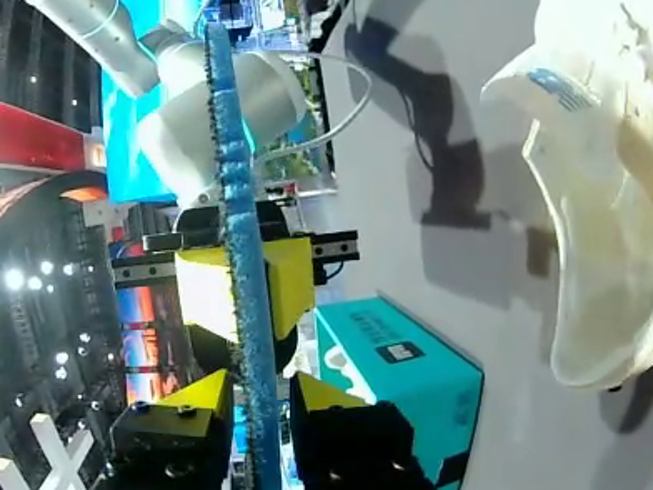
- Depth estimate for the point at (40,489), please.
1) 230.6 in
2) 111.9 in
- 2) 111.9 in
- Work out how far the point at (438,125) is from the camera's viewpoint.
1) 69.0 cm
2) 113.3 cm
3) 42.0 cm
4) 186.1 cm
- 3) 42.0 cm
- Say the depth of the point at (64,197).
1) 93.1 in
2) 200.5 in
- 2) 200.5 in
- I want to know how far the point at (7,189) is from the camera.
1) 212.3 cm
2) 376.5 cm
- 2) 376.5 cm
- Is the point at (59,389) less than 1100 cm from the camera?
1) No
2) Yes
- 2) Yes
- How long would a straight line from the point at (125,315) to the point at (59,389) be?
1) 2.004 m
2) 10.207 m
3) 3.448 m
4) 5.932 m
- 1) 2.004 m
